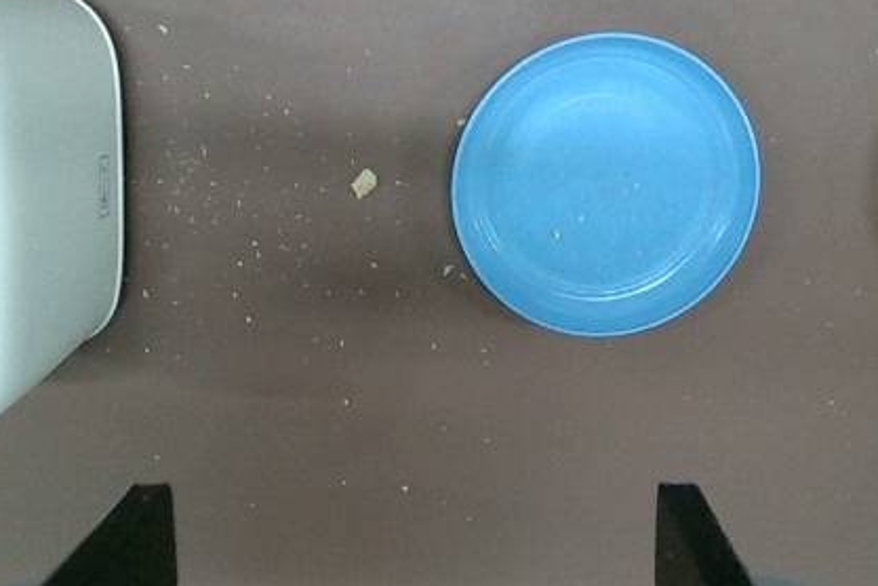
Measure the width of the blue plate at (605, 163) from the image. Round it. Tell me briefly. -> Looks like 20 cm.
